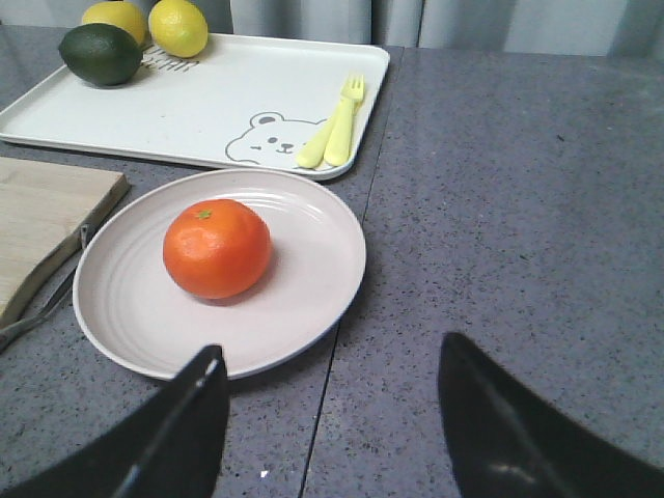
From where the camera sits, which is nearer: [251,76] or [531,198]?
[531,198]

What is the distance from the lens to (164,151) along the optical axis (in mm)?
489

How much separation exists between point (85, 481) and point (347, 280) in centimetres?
28.0

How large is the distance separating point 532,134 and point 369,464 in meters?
0.353

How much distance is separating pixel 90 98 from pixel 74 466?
0.594 metres

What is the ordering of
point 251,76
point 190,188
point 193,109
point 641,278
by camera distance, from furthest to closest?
point 251,76
point 193,109
point 190,188
point 641,278

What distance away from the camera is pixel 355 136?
1.588ft

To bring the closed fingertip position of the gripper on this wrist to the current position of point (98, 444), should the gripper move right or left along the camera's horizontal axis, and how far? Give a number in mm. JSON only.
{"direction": "left", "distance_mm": 36}

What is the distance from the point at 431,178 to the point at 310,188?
114mm

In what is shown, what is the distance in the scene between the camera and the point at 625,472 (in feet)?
0.210

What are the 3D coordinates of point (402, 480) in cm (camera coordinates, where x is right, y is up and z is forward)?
(3.4, -12.4, 26.2)

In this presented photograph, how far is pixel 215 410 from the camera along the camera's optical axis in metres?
0.100

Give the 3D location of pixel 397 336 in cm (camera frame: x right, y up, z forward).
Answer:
(4.0, -6.3, 32.7)

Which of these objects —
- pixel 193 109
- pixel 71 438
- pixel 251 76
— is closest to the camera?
pixel 71 438

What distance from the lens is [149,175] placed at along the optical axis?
1.542 feet

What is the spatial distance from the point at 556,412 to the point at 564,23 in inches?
25.27

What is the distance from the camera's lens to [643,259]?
1.190 feet

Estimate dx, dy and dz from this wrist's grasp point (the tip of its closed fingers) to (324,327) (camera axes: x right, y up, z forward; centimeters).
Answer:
(-0.7, -2.1, 18.6)

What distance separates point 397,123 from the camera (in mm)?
515

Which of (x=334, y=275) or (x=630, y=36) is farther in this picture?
(x=630, y=36)

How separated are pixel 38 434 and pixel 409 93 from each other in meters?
0.455

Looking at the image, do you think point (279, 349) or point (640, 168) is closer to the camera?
point (279, 349)

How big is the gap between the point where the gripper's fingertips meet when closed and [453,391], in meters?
0.027

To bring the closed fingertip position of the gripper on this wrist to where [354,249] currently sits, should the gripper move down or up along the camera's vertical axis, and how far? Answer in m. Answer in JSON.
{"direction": "up", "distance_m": 0.024}

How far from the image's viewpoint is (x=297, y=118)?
522mm

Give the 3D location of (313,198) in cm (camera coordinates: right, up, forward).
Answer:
(-1.7, 3.1, 40.0)

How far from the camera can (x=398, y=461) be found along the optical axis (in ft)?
0.881
